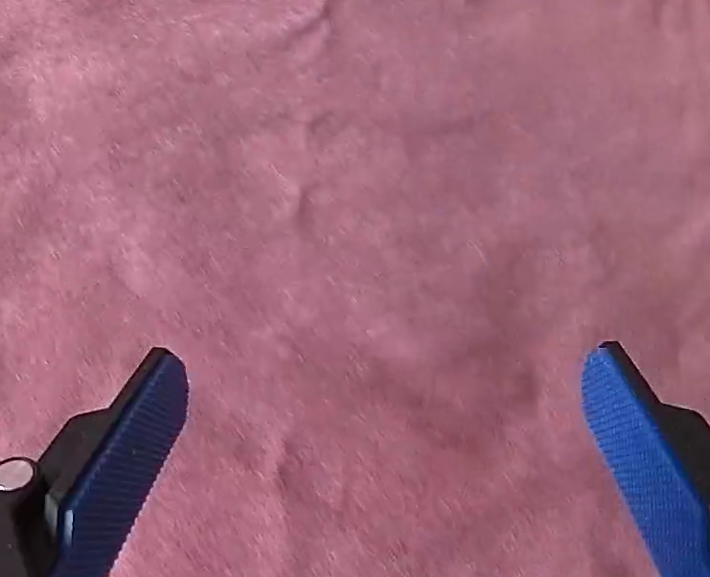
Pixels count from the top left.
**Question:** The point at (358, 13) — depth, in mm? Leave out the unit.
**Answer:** 226

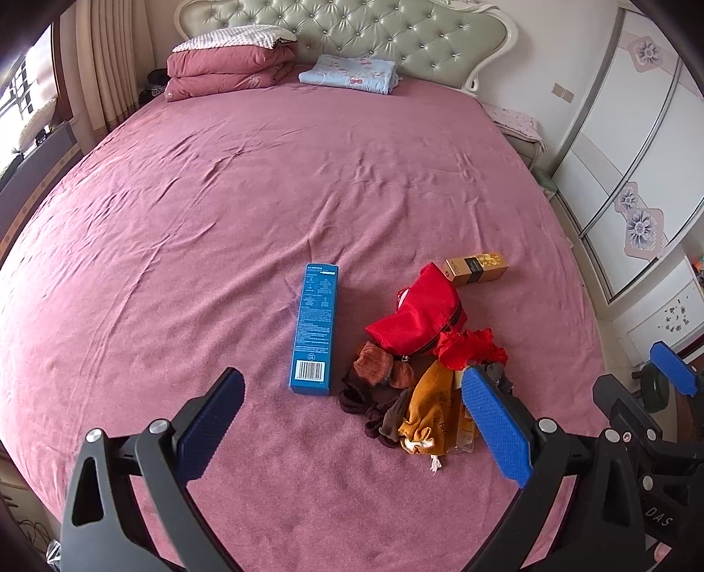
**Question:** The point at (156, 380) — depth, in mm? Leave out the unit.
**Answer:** 295

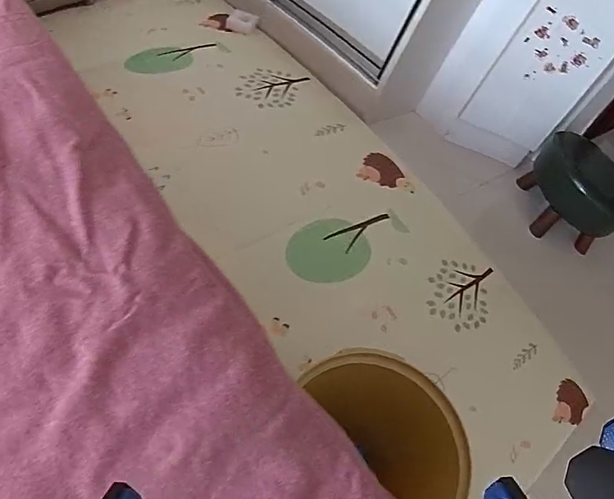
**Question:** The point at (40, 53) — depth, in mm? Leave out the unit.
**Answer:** 489

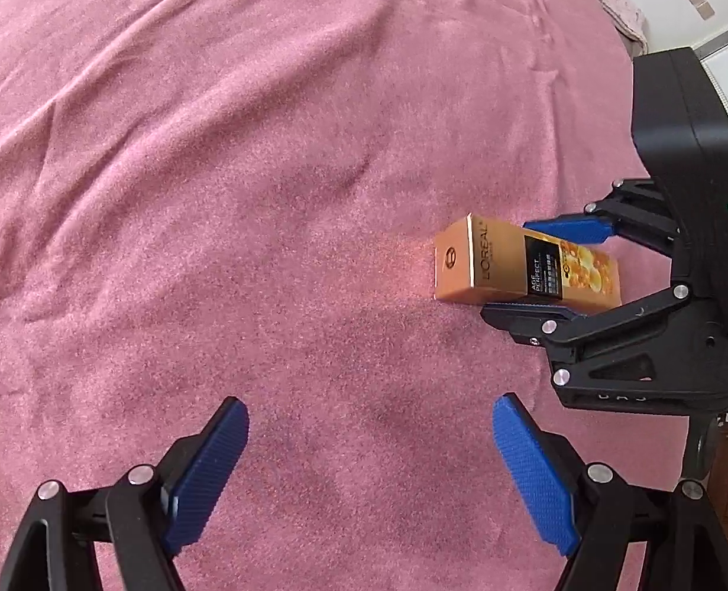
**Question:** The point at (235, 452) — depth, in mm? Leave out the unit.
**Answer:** 100

